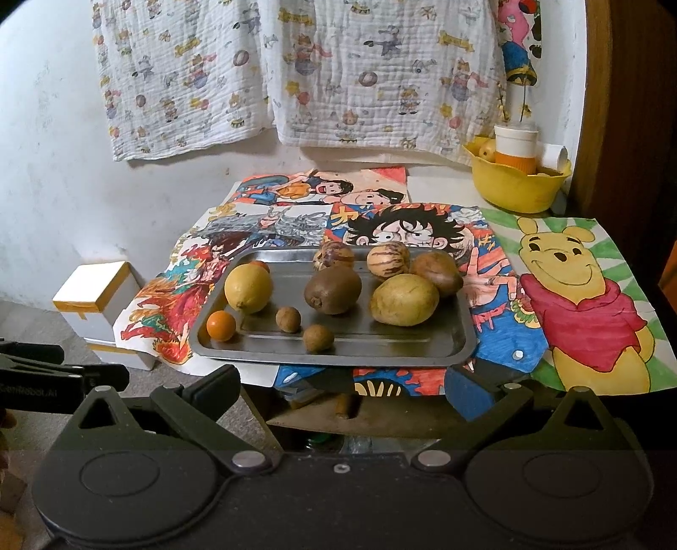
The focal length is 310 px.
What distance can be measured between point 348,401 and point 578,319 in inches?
16.59

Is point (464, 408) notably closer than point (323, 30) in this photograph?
Yes

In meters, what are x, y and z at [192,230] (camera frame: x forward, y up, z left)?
(0.516, 0.110, 0.270)

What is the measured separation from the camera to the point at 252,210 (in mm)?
569

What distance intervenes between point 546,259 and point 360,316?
0.300m

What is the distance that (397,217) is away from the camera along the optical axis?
1.673 feet

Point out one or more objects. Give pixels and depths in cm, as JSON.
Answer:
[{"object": "brown fruit", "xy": [436, 273], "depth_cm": 32.6}, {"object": "yellow bowl", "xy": [518, 186], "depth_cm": 44.5}, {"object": "tray", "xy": [263, 356], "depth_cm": 29.8}]

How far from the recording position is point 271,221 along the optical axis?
53.8 centimetres

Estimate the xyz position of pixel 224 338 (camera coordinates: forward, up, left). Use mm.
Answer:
(320, -50, 127)

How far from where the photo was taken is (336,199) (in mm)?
590

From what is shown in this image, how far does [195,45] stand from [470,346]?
2.530ft

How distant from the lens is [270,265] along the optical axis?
0.444 m

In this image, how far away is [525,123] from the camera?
1.417 feet

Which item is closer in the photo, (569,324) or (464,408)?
(464,408)

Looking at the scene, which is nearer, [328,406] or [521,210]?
[521,210]

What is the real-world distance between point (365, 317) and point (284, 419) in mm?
356

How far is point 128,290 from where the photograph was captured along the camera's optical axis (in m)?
0.980

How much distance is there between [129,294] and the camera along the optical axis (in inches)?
38.79
